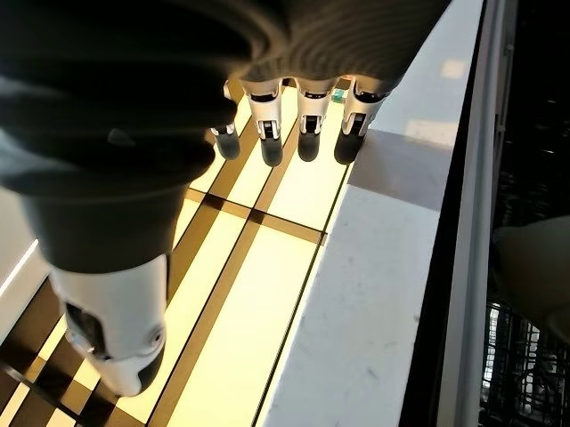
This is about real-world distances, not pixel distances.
The straight-line distance between the spot at pixel <365, 131> and the spot at pixel <378, 371> is 10 centimeters.
Looking through the camera, the spot at pixel <120, 351> is about 8 centimeters away.
Measured from the camera, the spot at pixel <378, 371> is 10 centimeters away.
Measured from the camera, the spot at pixel <392, 308> is 11 centimeters away.
The direct distance between the spot at pixel <120, 351> and the spot at pixel <27, 207> works out to 5 centimeters.
